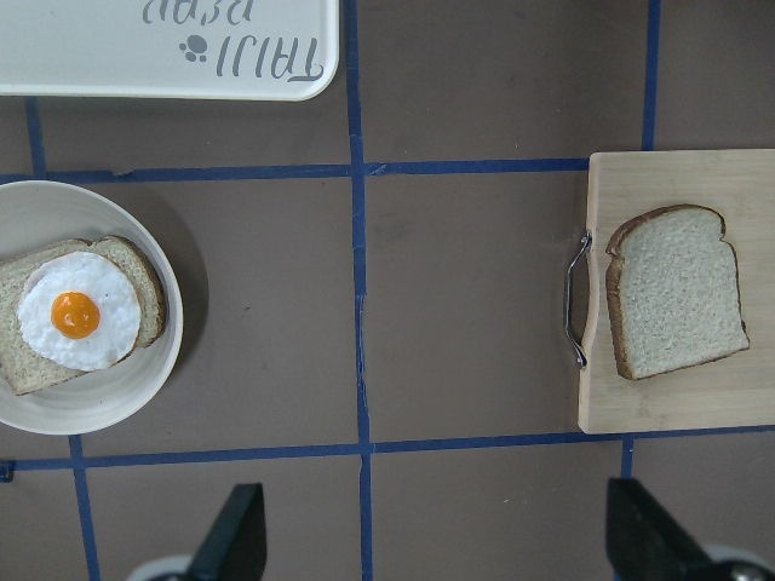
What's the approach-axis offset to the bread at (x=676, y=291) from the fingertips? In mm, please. around 301 mm
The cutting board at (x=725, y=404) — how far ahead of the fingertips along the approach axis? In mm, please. around 324 mm
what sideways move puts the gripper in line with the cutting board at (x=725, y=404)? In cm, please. right: 28.0 cm
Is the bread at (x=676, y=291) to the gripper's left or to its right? right
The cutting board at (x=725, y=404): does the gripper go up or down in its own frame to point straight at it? down
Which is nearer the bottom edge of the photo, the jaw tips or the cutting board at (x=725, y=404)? the jaw tips
